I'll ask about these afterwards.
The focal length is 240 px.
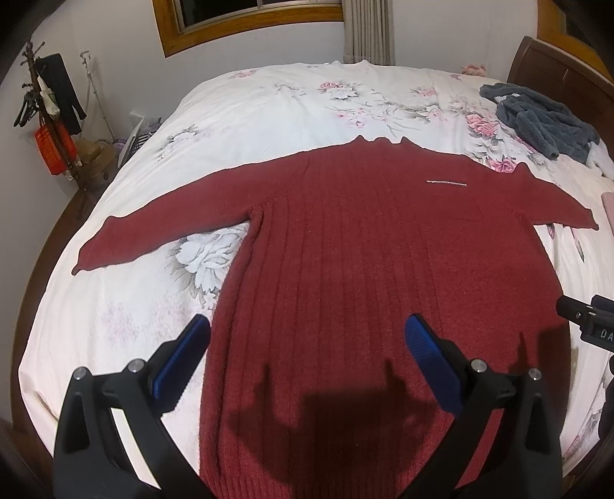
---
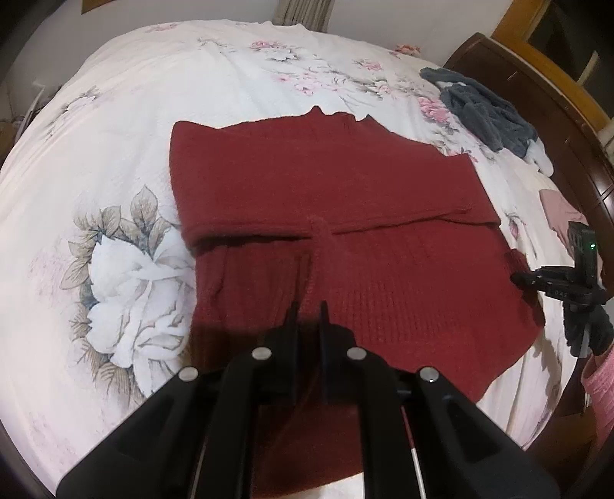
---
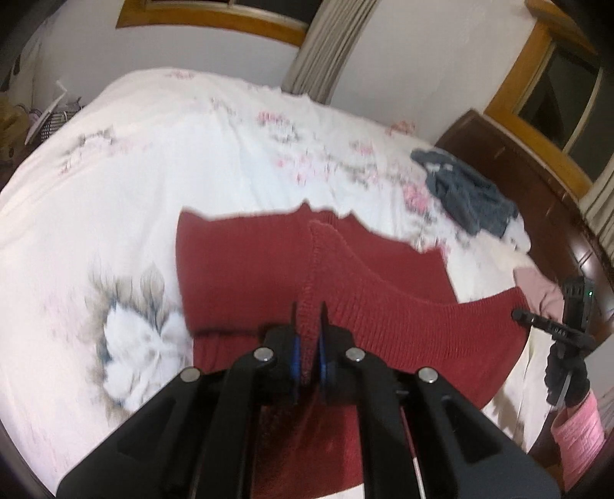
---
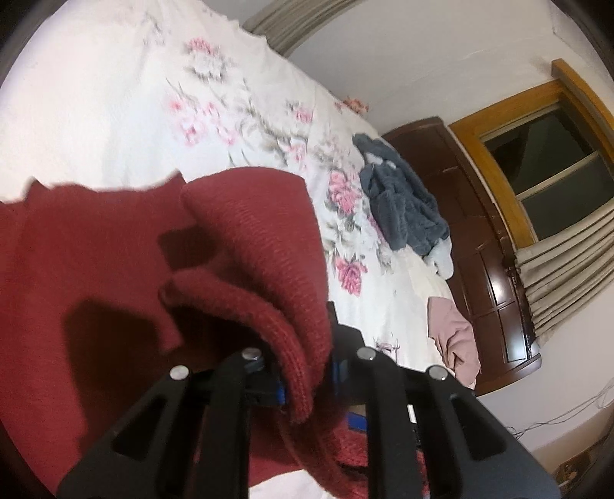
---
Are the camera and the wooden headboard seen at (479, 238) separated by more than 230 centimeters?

no

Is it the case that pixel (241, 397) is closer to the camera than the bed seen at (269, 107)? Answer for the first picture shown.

yes

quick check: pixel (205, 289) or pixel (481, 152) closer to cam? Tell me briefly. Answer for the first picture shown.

Pixel (205, 289), by the look of it.

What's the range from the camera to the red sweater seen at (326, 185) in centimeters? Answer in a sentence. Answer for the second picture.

The red sweater seen at (326, 185) sits about 23.0 centimeters away.

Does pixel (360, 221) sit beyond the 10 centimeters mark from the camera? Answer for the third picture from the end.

yes

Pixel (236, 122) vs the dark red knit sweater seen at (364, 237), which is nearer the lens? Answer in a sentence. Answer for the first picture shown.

The dark red knit sweater seen at (364, 237) is nearer.

